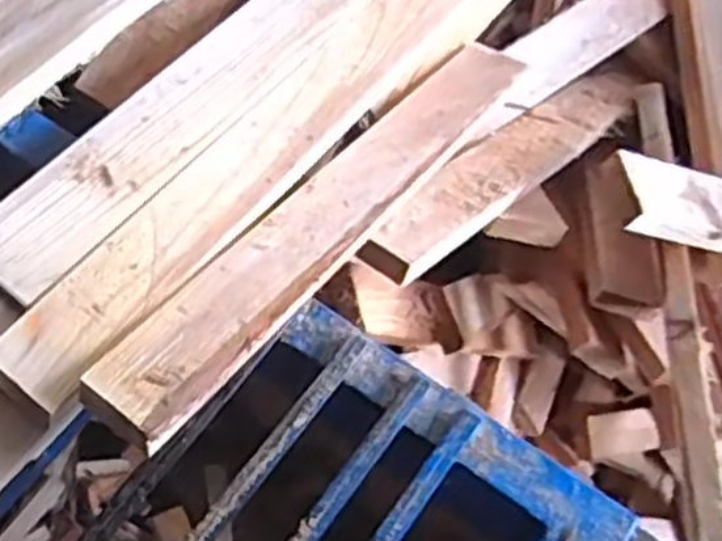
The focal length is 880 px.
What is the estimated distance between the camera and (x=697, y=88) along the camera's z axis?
93.7cm

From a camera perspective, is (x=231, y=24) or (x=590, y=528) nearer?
(x=590, y=528)

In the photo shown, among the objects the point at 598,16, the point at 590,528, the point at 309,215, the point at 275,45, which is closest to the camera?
the point at 590,528

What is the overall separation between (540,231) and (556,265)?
0.478 ft

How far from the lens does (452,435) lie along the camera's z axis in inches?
20.99

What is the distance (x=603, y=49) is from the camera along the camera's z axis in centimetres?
90.5

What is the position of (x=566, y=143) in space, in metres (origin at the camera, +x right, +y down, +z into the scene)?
(0.164, -0.103, 0.825)

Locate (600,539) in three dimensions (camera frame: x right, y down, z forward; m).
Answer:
(0.130, 0.153, 0.523)

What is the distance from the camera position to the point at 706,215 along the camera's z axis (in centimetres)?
76.7

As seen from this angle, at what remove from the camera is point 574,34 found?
34.89 inches

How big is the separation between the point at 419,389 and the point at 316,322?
2.94 inches

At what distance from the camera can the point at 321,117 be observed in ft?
2.07

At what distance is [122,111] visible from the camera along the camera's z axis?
0.58 m

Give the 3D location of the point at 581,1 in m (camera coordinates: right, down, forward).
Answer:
(0.186, -0.238, 0.899)

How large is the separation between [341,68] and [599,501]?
13.58 inches

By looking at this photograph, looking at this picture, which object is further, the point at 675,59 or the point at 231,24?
the point at 675,59

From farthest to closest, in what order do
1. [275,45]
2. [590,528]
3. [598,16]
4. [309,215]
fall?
[598,16]
[275,45]
[309,215]
[590,528]

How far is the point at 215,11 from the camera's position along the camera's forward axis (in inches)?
28.03

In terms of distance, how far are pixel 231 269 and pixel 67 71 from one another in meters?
0.20

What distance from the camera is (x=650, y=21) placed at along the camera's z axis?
941mm

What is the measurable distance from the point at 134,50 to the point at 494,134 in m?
0.32
